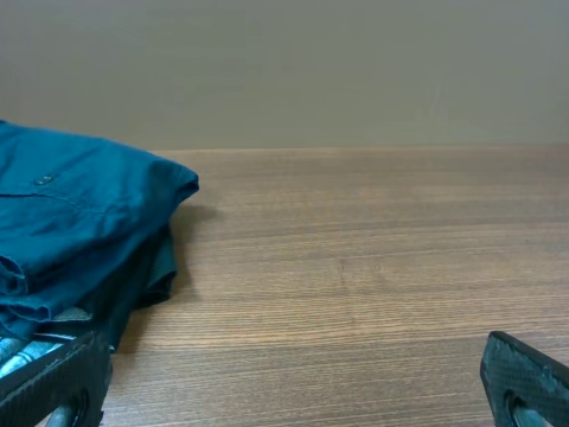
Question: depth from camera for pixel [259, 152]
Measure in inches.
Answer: 23.6

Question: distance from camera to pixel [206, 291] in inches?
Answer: 13.5

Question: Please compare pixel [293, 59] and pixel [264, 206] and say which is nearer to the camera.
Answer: pixel [264, 206]

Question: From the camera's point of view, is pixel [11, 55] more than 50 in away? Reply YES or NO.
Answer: NO.

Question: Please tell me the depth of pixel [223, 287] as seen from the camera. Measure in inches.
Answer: 13.6

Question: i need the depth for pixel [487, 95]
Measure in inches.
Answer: 22.9

